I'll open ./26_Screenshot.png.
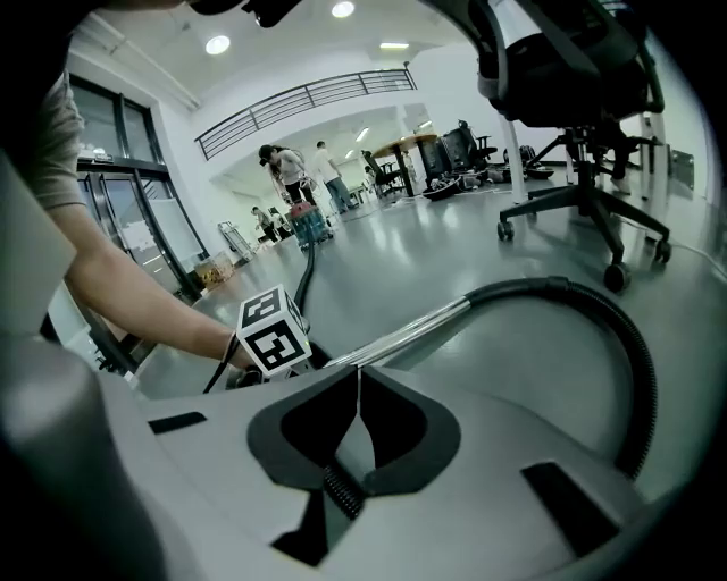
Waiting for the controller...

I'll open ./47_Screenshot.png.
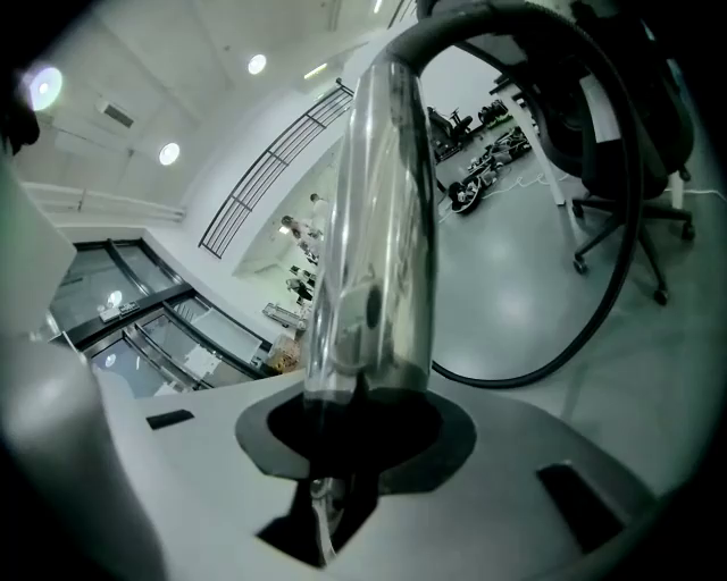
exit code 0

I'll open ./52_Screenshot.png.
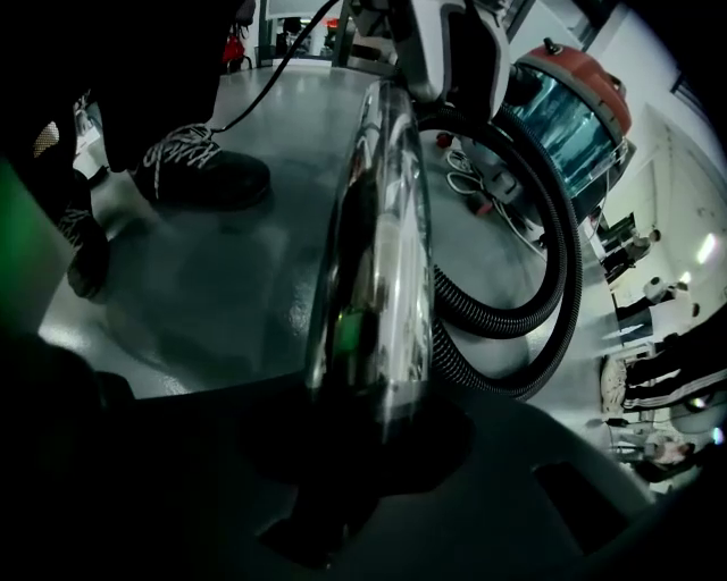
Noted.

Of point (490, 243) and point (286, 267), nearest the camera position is point (286, 267).
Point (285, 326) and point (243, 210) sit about nineteen centimetres from each other.
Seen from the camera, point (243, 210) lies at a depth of twenty-three centimetres.
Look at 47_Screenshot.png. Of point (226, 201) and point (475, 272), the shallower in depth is point (475, 272).
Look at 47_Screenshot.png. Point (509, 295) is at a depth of seventy-two centimetres.
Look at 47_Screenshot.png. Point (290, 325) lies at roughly three hundred ninety-nine centimetres from the camera.
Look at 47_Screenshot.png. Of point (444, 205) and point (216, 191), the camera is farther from point (216, 191).
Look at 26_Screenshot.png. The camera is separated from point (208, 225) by two hundred eighty-one centimetres.
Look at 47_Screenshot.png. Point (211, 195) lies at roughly three hundred fifty-six centimetres from the camera.
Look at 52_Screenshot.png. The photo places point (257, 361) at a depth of sixteen centimetres.
